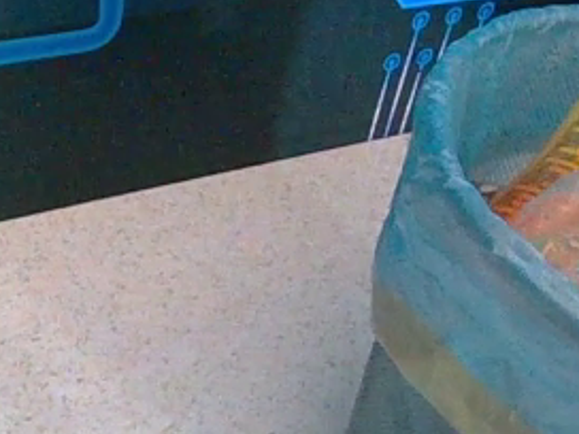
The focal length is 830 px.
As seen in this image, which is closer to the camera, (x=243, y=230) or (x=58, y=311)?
(x=58, y=311)

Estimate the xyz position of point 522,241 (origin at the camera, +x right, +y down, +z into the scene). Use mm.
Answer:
(77, 8, 283)

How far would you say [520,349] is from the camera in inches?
11.06

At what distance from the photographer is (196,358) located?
0.578m

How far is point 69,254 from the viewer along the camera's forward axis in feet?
2.060

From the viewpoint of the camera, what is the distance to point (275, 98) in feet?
2.327

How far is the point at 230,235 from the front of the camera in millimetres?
677

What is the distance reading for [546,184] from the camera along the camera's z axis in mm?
360

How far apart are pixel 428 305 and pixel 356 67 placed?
450 mm

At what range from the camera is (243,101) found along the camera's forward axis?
27.30 inches

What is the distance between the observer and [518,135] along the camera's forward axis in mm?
441

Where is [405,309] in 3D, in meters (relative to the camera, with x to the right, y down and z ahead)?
(0.045, 0.037, 0.331)

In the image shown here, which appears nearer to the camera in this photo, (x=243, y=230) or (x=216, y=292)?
(x=216, y=292)

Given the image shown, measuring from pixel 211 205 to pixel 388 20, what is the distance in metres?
0.216

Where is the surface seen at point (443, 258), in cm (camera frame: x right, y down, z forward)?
(5.5, 1.5, 30.5)

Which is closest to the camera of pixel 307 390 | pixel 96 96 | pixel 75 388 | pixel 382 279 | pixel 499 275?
pixel 499 275

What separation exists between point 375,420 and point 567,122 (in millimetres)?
173

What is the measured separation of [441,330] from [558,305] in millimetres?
54

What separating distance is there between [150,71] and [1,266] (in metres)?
0.185

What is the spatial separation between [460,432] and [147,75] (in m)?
0.385

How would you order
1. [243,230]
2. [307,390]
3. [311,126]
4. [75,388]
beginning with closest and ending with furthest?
[75,388] < [307,390] < [243,230] < [311,126]

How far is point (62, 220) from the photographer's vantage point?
2.145 feet

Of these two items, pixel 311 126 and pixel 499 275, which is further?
pixel 311 126
